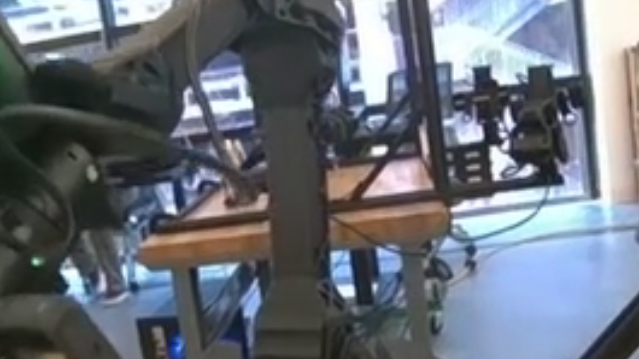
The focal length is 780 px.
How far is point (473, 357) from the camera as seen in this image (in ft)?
9.871

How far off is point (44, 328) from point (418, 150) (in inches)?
92.66

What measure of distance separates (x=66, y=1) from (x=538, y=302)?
298.4cm

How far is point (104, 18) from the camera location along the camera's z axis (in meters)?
4.373

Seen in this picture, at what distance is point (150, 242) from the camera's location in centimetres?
197.3

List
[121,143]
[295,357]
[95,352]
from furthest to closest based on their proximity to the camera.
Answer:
1. [295,357]
2. [121,143]
3. [95,352]

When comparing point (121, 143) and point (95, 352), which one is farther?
point (121, 143)

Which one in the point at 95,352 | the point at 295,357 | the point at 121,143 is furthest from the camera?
the point at 295,357

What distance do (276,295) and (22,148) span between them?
0.304m

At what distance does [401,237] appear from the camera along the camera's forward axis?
1884 mm

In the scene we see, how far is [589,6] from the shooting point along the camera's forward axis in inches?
164.54

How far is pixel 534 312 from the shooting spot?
134.79 inches

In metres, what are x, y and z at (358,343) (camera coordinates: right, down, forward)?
(0.030, 0.132, 0.627)

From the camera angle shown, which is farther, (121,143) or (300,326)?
(300,326)

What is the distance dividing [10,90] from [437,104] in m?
2.146

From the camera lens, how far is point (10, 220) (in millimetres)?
342

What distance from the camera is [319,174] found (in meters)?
0.630

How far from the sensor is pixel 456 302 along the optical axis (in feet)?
12.151

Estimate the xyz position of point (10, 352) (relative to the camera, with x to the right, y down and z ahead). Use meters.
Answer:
(-0.122, 0.068, 0.294)

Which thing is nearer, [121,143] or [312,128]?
[121,143]

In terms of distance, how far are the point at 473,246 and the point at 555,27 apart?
1.234m

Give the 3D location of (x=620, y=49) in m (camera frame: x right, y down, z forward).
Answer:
(1.524, -0.658, 4.186)

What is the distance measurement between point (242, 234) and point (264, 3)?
53.24 inches
